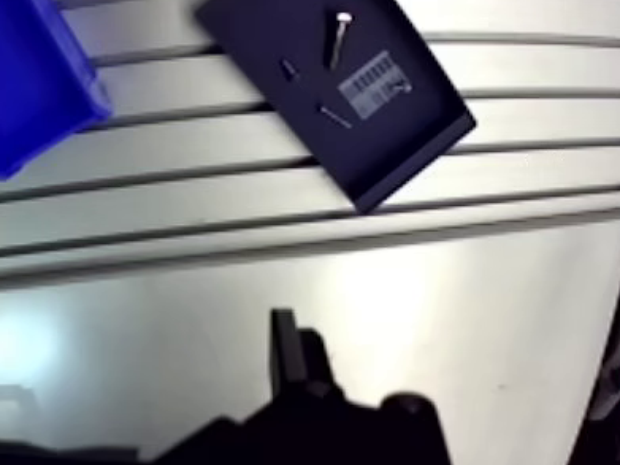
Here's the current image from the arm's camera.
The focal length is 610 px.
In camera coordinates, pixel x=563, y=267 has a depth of 59.1 cm.
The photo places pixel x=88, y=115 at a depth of 41.1 cm.
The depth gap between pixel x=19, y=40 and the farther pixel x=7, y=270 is 7.8 cm.
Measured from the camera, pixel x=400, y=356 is 59.3 cm away.
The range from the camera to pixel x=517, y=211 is 56.6 cm.
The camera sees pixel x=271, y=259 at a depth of 52.2 cm.
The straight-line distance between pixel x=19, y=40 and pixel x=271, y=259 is 27.7 cm.
